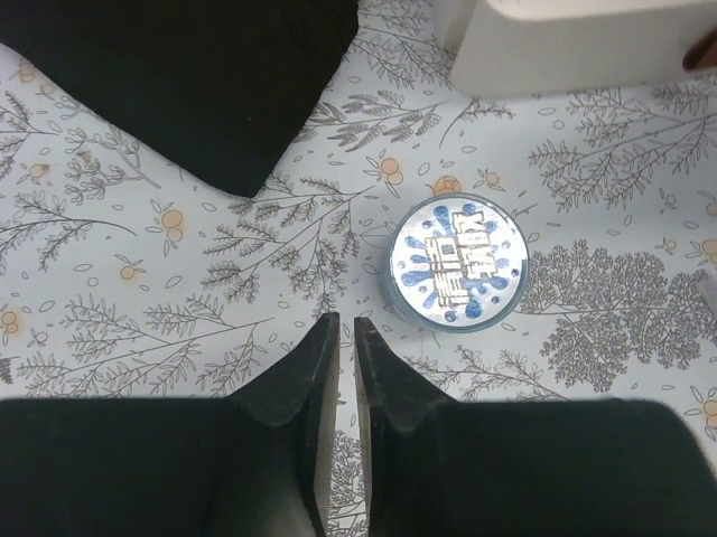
Taking depth into account, pixel (x=122, y=173) and pixel (x=508, y=242) are 9.2 in apart.
Taking depth into account, pixel (x=18, y=63) and pixel (x=167, y=317) are 7.7 in apart.
Taking depth into account, pixel (x=42, y=141) and pixel (x=531, y=290) are 12.7 in apart.
